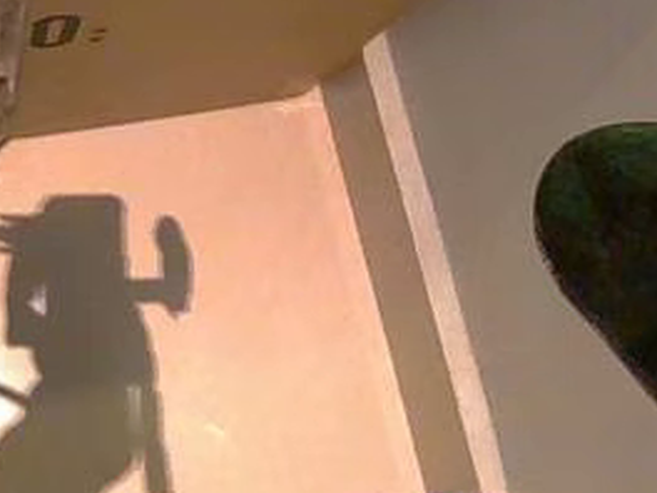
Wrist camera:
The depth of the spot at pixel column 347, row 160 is 75 cm.
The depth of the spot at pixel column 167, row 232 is 73 cm.
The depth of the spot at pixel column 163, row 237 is 73 cm.
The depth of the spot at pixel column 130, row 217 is 72 cm.
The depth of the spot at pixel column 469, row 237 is 65 cm.
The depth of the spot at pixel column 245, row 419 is 73 cm.
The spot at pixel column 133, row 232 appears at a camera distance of 72 cm.
